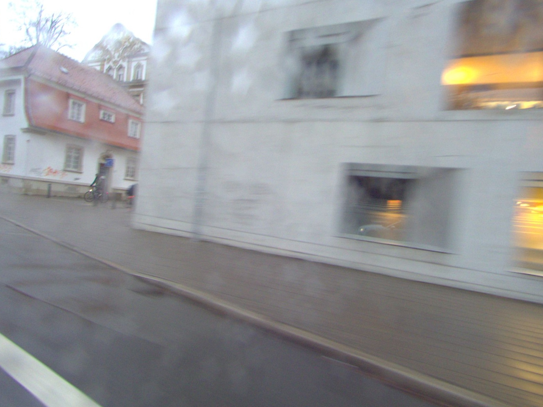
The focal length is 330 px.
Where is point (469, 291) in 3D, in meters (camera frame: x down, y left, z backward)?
(1.92, -4.49, -7.74)

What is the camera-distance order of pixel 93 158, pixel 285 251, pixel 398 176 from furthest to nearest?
pixel 93 158, pixel 285 251, pixel 398 176

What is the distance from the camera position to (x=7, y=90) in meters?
23.1

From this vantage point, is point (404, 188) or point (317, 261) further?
point (404, 188)

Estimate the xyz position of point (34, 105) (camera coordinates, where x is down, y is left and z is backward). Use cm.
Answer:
(-635, 1596, -2203)

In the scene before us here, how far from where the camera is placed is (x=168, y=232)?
11.5 metres

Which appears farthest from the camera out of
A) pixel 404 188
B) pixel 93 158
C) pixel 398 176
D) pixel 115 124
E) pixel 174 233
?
pixel 115 124

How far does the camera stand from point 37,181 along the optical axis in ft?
73.0

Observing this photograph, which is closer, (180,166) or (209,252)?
(209,252)

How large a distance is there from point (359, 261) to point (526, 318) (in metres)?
3.53

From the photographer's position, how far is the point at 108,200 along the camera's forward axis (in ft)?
77.7

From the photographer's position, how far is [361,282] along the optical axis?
24.8ft

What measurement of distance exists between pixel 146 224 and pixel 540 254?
11342mm

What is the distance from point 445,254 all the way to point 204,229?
689 cm

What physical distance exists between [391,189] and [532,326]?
848cm

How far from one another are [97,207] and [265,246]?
13.8 meters

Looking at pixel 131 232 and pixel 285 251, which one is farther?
pixel 131 232

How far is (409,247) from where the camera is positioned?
8316 millimetres

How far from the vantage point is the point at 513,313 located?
6.25 meters

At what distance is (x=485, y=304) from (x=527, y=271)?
1.58 metres

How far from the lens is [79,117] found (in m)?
25.0

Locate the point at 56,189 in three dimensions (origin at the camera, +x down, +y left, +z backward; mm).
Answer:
(-948, 15452, -23488)

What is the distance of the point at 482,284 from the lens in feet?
25.1
